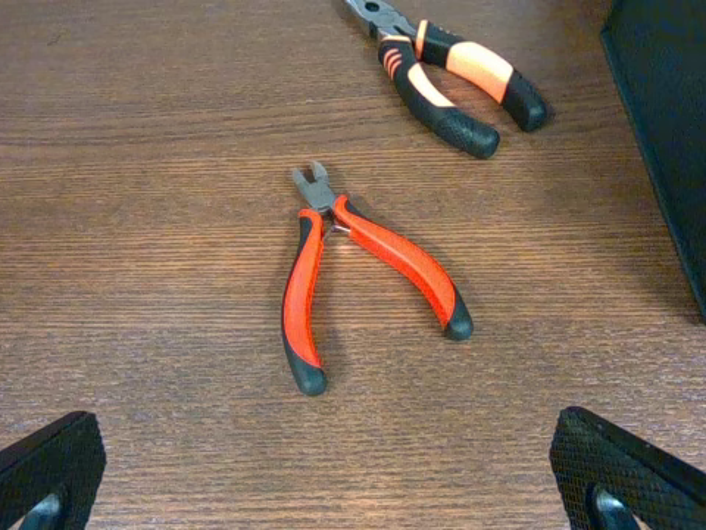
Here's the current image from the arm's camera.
**The spot at pixel (159,370) is how far from the spot at pixel (158,124)?
1) 3 inches
2) 6 inches**
2) 6 inches

**At what distance from the camera does the spot at pixel (196,278) appear?
1) 8 inches
2) 5 inches
3) 15 inches
4) 25 inches**
1) 8 inches

**Does the spot at pixel (13,152) appear deeper in the image than the spot at pixel (450,407)?
1) Yes
2) No**
1) Yes

